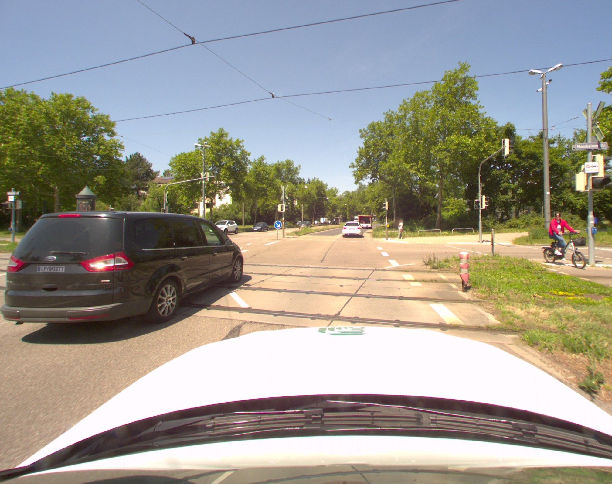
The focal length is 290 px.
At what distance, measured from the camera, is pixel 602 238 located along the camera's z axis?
54.4ft

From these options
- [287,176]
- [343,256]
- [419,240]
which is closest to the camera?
[343,256]

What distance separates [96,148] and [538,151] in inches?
1831

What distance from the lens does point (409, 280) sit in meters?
7.30

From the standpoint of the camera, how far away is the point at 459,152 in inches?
913

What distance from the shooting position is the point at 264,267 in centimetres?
991

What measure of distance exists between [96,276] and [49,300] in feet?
1.66

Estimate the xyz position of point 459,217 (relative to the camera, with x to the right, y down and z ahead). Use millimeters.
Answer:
(16998, -2635, 30653)

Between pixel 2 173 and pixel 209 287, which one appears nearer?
pixel 209 287

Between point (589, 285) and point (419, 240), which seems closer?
point (589, 285)

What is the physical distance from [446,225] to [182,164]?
32.6 metres

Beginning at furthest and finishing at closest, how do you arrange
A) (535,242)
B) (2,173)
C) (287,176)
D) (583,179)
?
(287,176) > (2,173) > (583,179) > (535,242)

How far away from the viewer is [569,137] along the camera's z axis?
1054 inches

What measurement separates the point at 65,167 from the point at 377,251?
37902 millimetres

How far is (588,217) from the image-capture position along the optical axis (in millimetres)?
25186

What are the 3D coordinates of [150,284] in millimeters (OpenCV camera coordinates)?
(-2243, 592, 4694)

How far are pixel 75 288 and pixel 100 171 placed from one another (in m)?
40.3

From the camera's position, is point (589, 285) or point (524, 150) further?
point (524, 150)

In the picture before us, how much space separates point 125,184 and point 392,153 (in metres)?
36.4

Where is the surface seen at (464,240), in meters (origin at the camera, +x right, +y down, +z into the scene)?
(11.46, -0.10, 20.07)

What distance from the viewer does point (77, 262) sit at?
3.62 meters

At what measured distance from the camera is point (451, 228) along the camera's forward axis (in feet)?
98.0

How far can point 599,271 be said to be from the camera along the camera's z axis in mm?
7497
